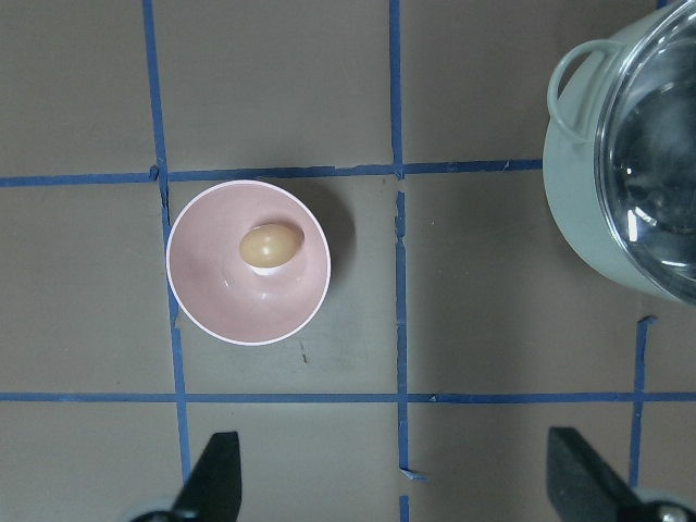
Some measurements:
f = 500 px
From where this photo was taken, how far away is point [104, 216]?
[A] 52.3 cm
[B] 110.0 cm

[A]

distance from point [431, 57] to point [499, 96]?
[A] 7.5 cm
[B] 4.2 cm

[A]

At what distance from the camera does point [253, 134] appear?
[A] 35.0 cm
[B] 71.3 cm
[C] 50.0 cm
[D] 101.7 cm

[C]

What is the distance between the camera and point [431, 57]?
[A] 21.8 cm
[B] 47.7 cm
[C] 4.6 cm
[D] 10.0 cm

[B]

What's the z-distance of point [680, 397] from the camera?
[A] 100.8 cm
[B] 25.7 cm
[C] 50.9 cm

[C]

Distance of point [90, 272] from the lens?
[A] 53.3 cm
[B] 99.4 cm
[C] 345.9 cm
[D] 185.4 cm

[A]

